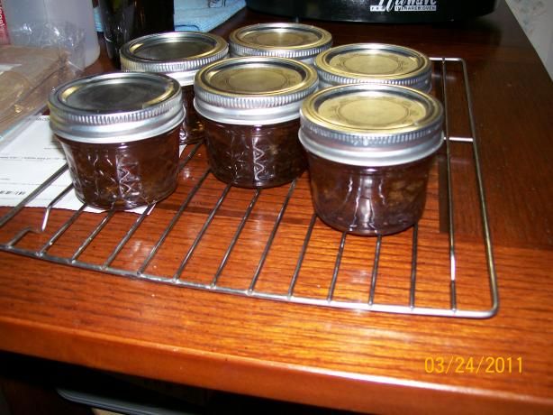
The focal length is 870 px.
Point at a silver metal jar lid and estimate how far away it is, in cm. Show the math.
Position in the image: (371, 124)
Edge pixels: (301, 124), (441, 125)
Size in the image = √((441 − 301)² + (125 − 124)²) = 140 px
Real size ≈ 7.1 cm
Distance = focal length × real size ÷ size in the image = 870 × 7.1 ÷ 140 = 44.1 cm
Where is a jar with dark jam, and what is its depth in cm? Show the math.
Position in the image: (369, 154)
Edge pixels: (366, 234), (373, 86)
Size in the image = √((373 − 366)² + (234 − 86)²) = 148 px
Real size ≈ 7.5 cm
Distance = focal length × real size ÷ size in the image = 870 × 7.5 ÷ 148 = 44.1 cm
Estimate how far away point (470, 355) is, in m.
0.382
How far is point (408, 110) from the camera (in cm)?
45.5
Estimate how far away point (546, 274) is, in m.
0.423
